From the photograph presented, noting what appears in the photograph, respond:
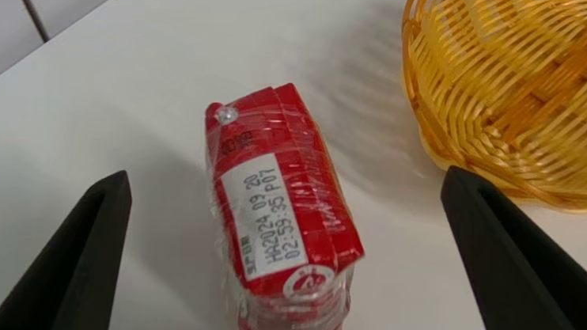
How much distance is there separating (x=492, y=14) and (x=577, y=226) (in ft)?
0.321

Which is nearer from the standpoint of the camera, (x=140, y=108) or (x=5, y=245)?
(x=5, y=245)

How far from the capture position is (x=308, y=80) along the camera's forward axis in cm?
25.7

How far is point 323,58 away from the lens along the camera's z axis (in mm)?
265

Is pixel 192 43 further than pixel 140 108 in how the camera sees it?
Yes

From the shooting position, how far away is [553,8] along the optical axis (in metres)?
0.248

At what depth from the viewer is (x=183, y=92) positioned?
0.252 metres

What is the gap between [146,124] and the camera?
0.790ft

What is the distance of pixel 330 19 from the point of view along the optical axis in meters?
0.281

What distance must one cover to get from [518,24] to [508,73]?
0.025m

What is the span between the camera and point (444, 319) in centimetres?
19.2

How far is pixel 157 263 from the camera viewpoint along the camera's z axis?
201mm

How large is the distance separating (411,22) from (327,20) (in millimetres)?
94

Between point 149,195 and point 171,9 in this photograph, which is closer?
point 149,195

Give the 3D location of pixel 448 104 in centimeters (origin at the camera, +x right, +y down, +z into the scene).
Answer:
(6.3, -2.4, 22.0)

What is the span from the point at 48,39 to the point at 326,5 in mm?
155

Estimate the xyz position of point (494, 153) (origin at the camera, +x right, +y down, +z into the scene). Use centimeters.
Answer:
(7.9, -0.4, 21.0)
